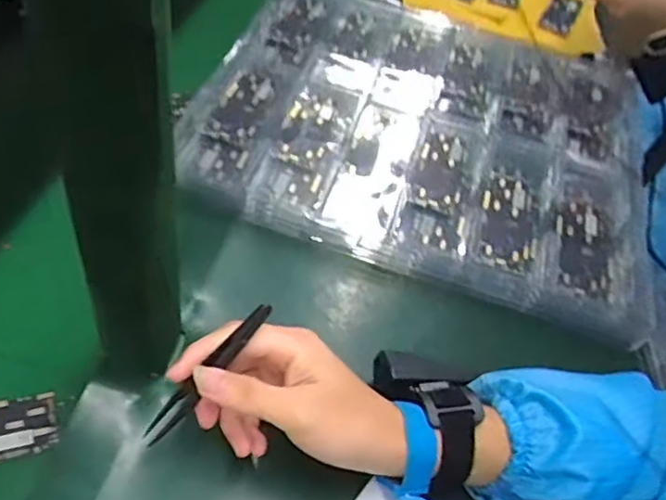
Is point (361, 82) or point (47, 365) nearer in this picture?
point (47, 365)

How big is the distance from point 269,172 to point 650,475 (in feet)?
1.227

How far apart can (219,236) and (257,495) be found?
0.221 m

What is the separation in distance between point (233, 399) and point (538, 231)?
35.0 centimetres

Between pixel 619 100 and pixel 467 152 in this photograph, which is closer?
pixel 467 152

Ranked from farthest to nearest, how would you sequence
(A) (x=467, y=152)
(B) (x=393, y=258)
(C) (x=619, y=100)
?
(C) (x=619, y=100) → (A) (x=467, y=152) → (B) (x=393, y=258)

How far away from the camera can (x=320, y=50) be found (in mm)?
719

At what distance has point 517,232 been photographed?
1.915 ft

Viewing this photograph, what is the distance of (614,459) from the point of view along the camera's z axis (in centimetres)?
37.6

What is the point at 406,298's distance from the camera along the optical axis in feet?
1.717

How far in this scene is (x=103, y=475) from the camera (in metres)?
0.379

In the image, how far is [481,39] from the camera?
31.93 inches

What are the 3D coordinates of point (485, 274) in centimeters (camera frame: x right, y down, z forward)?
(12.4, 2.0, 52.6)

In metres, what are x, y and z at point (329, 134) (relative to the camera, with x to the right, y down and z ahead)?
(-0.005, -0.113, 0.626)

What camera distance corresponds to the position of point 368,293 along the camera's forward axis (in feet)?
1.735

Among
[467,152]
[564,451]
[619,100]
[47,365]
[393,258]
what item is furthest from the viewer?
[619,100]

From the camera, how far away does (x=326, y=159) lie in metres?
0.596

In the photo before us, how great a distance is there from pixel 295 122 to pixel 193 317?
250mm

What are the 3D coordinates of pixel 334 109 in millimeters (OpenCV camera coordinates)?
(1, -141, 649)

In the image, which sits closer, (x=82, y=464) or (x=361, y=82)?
(x=82, y=464)

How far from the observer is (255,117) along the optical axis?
0.621 metres

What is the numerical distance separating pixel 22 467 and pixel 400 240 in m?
0.340

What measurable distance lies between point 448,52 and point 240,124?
300 mm
